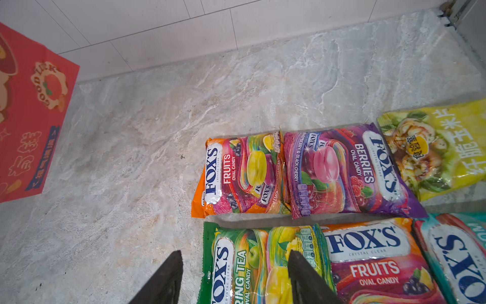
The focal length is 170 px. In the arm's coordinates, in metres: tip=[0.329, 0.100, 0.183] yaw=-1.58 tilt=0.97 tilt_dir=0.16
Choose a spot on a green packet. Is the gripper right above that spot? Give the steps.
Green packet: pixel (245, 255)
Going straight down, the gripper lands at: (256, 260)
Offset right in the picture ≈ -0.012 m
Offset up in the picture ≈ 0.004 m
Picture right, in the arm's axes = (cos(yaw), sin(yaw)) = (cos(-1.58), sin(-1.58)) = (-0.009, -1.000)
Picture up, in the arm's axes = (-sin(yaw), cos(yaw)) = (1.000, -0.009)
Move = offset right × picture right + offset up × picture up = -0.012 × (-0.009, -1.000) + 0.004 × (1.000, -0.009) = (0.004, 0.012) m
New position = tip + move = (0.329, 0.100) + (0.004, 0.012) = (0.333, 0.112) m
Length of the move = √(0.004² + 0.012²) = 0.013 m
Lined up (within 0.02 m)? 0.013 < 0.02, so yes
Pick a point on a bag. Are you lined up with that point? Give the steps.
Bag: pixel (242, 185)
Going straight down, the gripper lands at: (256, 260)
Offset right in the picture ≈ -0.018 m
Offset up in the picture ≈ 0.092 m
Picture right, in the arm's axes = (cos(yaw), sin(yaw)) = (cos(-1.58), sin(-1.58)) = (-0.009, -1.000)
Picture up, in the arm's axes = (-sin(yaw), cos(yaw)) = (1.000, -0.009)
Move = offset right × picture right + offset up × picture up = -0.018 × (-0.009, -1.000) + 0.092 × (1.000, -0.009) = (0.092, 0.017) m
New position = tip + move = (0.329, 0.100) + (0.092, 0.017) = (0.421, 0.117) m
Length of the move = √(0.092² + 0.017²) = 0.094 m
Lined up (within 0.02 m)? 0.094 ≥ 0.02, so no
